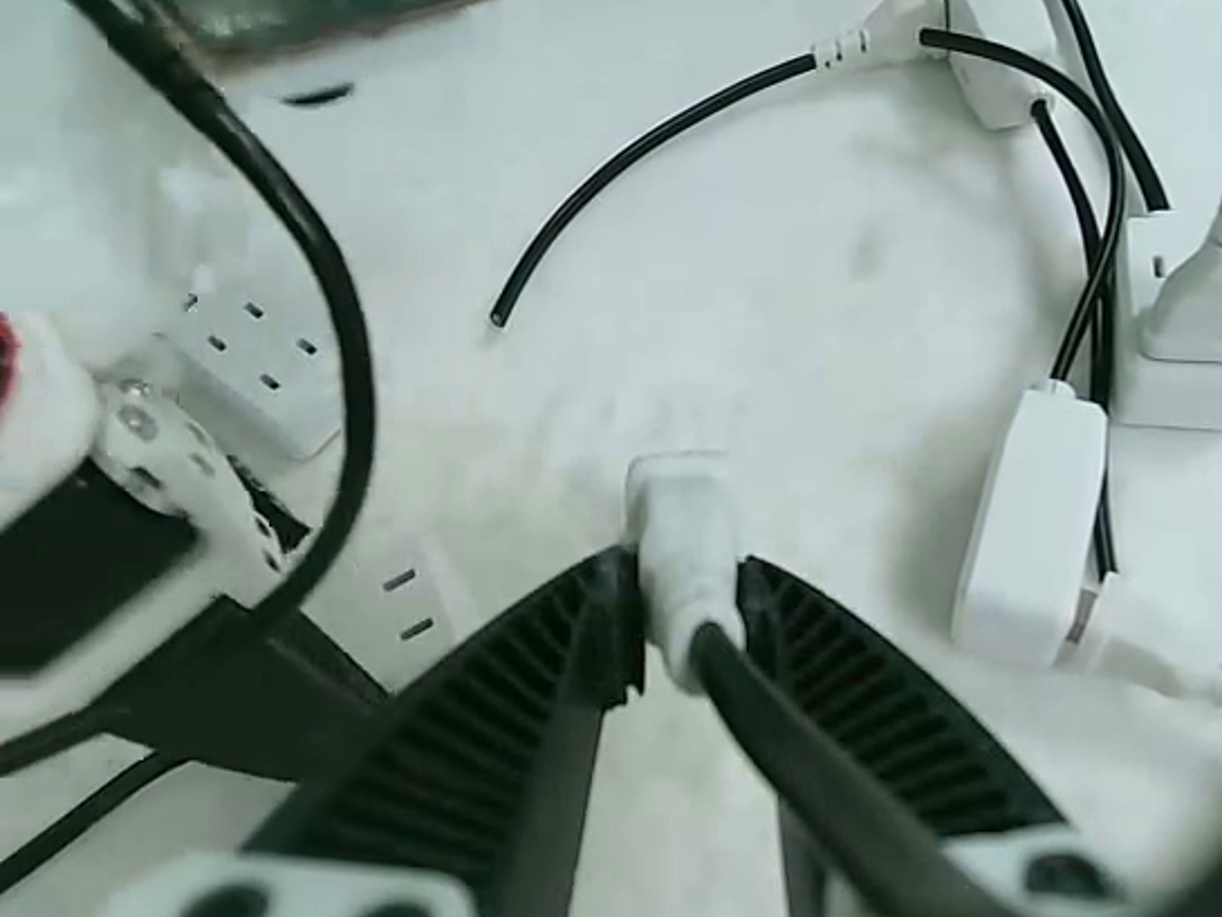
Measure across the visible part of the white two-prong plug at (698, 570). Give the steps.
True size ≈ 1.3 cm
Endpoints: (639, 580), (737, 565)
Apparent size = √((737 - 639)² + (580 - 565)²) = 99 px
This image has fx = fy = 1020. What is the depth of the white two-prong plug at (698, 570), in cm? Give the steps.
Distance from the camera = focal length · true size / apparent size = 1020 · 1.3 / 99 = 13.4 cm
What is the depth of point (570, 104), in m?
0.31
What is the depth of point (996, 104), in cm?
27.4
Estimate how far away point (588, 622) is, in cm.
11.6
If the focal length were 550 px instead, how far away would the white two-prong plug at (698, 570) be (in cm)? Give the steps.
Distance from the camera = focal length · true size / apparent size = 550 · 1.3 / 99 = 7.2 cm
